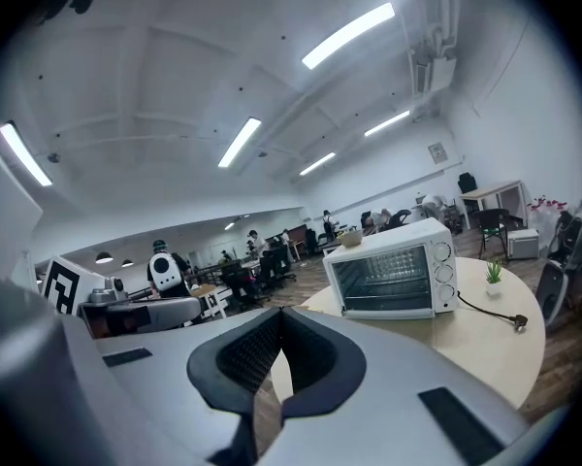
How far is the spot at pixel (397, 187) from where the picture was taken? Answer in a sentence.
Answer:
The spot at pixel (397, 187) appears at a camera distance of 360.2 cm.
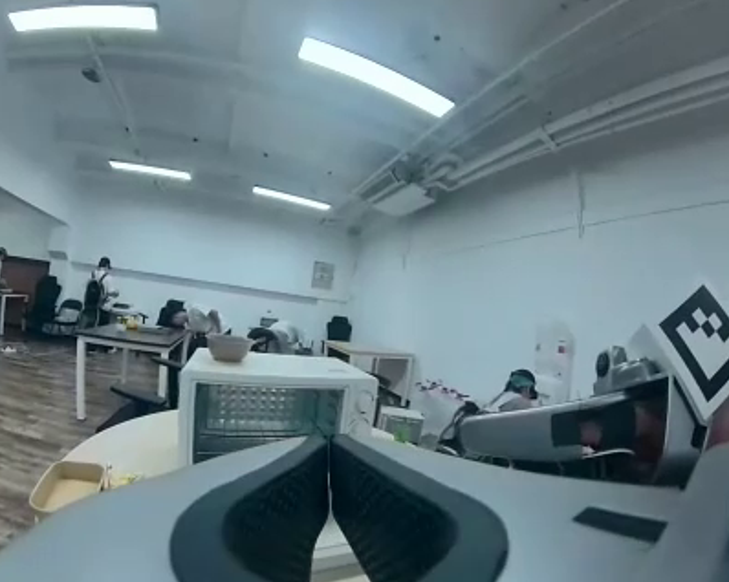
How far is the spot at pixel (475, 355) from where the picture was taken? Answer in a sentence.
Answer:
The spot at pixel (475, 355) appears at a camera distance of 292.6 cm.
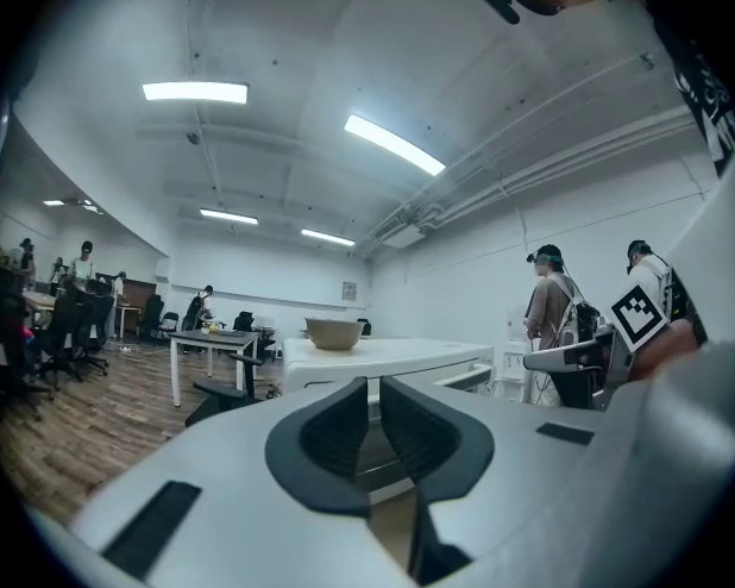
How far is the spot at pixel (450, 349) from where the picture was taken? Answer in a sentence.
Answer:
The spot at pixel (450, 349) appears at a camera distance of 32.3 cm.
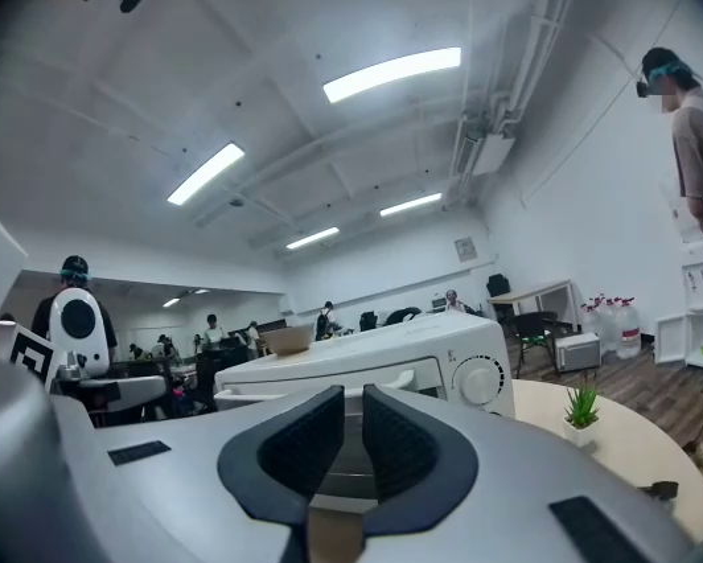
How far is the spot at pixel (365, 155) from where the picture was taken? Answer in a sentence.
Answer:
The spot at pixel (365, 155) appears at a camera distance of 286.3 cm.
